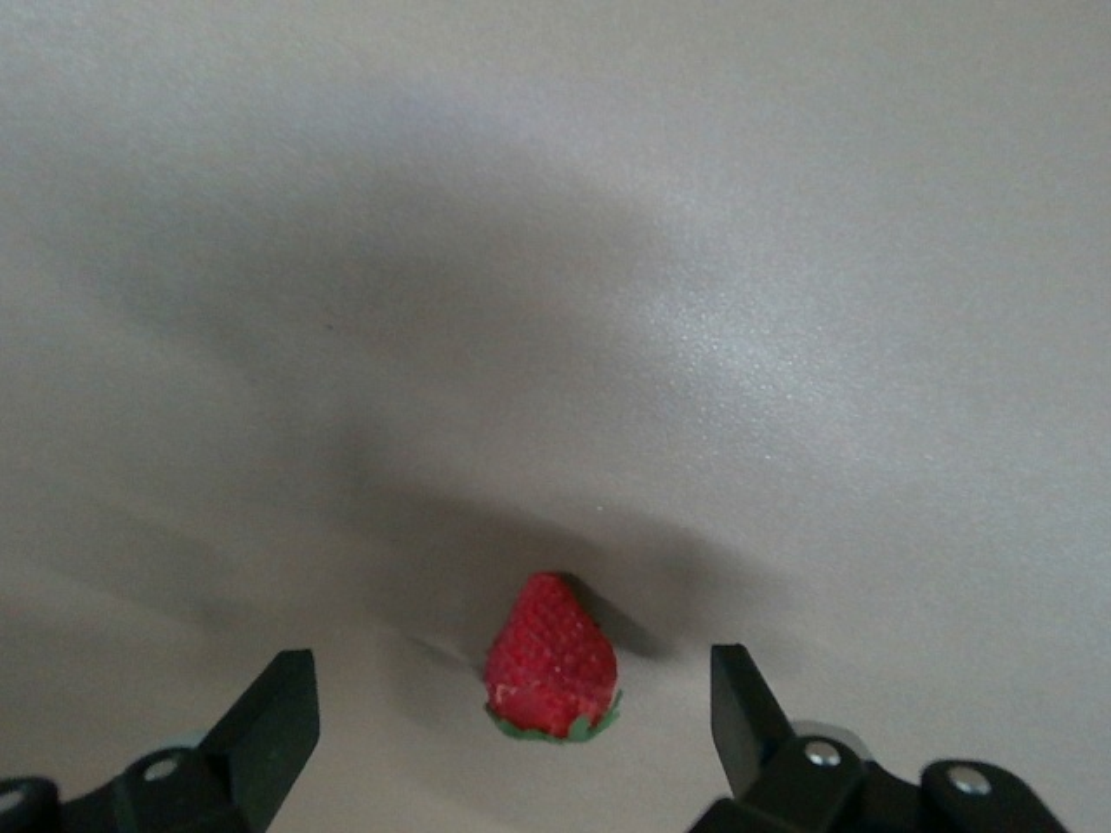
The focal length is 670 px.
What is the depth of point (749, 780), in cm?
12.0
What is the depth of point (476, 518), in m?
0.160
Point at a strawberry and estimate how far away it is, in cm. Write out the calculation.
Location: (549, 660)
Edge pixels: (550, 573), (550, 738)
Apparent span = 738 - 573 = 165 px
Physical span ~ 3.5 cm
Distance = focal length * physical span / apparent span = 670 * 3.5 / 165 = 14.2 cm
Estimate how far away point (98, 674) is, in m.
0.166
